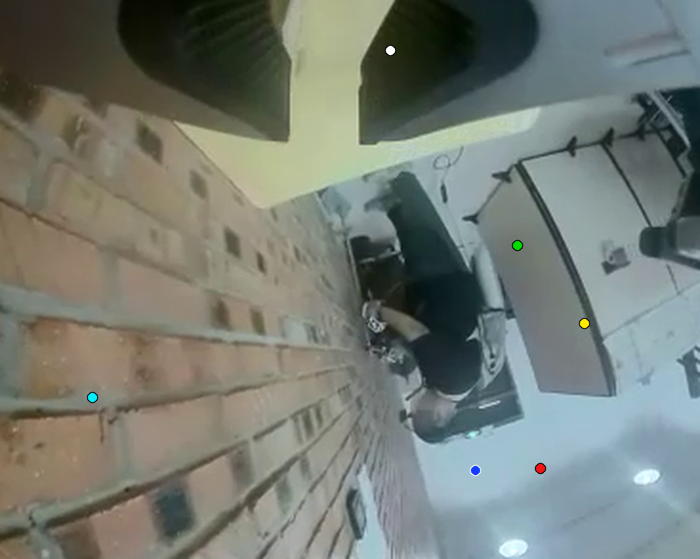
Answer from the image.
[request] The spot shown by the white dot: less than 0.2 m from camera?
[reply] Yes
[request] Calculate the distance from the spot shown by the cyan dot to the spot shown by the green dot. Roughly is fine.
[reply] 2.7 m
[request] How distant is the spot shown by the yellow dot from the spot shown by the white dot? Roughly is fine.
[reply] 2.4 m
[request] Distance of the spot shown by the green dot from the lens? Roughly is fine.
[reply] 2.3 m
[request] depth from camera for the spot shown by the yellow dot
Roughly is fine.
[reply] 1.7 m
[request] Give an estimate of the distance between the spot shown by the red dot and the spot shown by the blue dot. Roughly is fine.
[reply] 1.3 m
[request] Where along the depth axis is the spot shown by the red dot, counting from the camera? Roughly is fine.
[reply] 4.3 m
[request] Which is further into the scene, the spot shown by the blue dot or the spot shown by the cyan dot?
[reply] The spot shown by the blue dot
